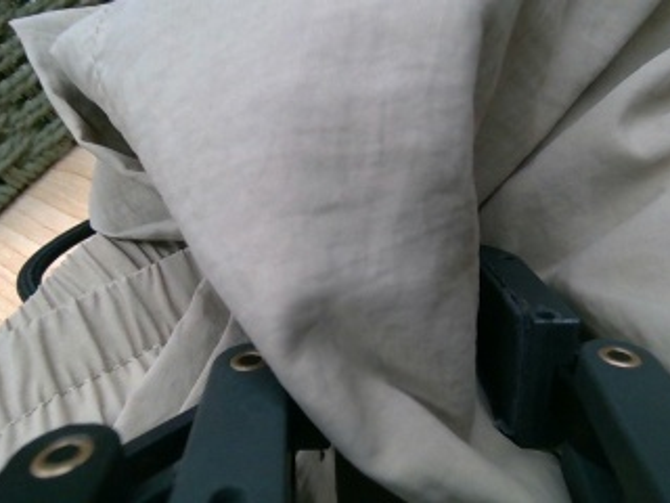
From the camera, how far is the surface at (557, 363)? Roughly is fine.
3 inches
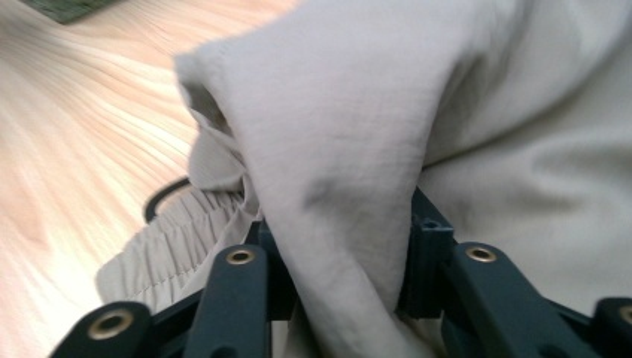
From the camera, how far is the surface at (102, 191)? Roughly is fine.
7 inches
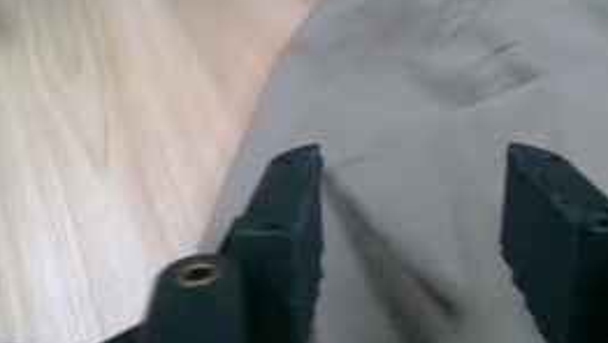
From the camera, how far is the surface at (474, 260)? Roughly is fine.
7 inches
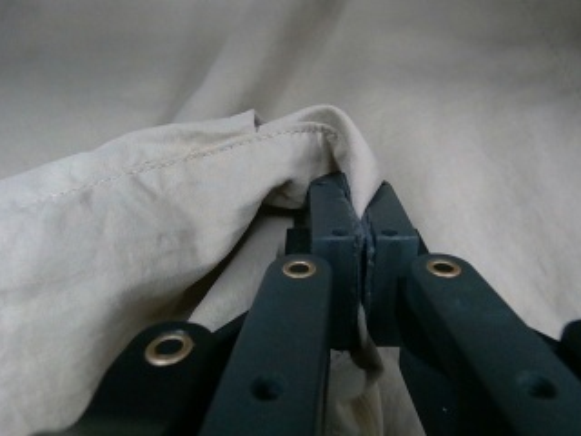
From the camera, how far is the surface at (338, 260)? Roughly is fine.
3 inches
